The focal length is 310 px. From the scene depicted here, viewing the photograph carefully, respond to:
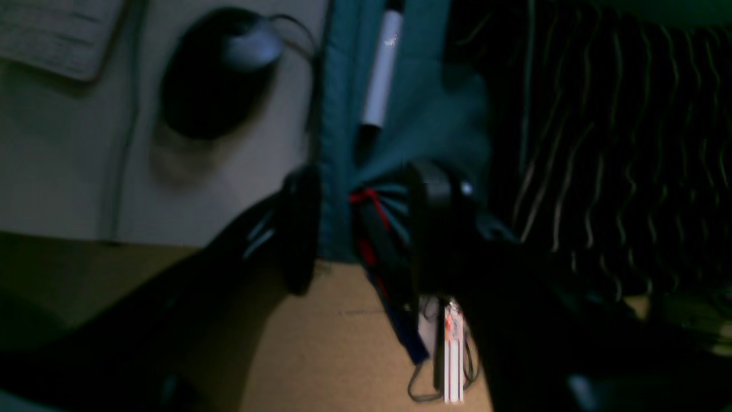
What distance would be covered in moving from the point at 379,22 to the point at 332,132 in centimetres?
10.6

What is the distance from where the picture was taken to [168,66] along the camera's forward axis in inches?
8.34

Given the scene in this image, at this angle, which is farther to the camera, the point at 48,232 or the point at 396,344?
the point at 396,344

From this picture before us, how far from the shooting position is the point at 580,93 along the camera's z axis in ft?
0.882

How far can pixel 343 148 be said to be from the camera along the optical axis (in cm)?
24.0

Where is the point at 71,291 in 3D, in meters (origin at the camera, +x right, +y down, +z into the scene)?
(-0.831, 0.228, 0.844)

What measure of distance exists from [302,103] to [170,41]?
11.2 cm

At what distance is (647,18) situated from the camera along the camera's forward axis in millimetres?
299

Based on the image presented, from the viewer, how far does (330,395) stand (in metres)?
0.955

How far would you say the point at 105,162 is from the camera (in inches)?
9.08

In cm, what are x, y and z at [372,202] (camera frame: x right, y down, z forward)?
(0.0, -0.5, 24.8)

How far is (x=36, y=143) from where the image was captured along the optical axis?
225mm

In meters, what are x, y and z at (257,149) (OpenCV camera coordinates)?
(-0.090, -0.048, 0.246)

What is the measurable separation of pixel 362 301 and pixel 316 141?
0.797m

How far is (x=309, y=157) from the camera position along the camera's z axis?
0.818 feet

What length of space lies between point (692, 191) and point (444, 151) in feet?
0.812

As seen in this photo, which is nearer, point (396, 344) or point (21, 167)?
point (21, 167)

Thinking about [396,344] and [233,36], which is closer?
[233,36]

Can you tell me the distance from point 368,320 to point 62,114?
0.881 metres

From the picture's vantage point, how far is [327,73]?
23.8cm

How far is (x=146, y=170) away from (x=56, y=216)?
0.231 feet
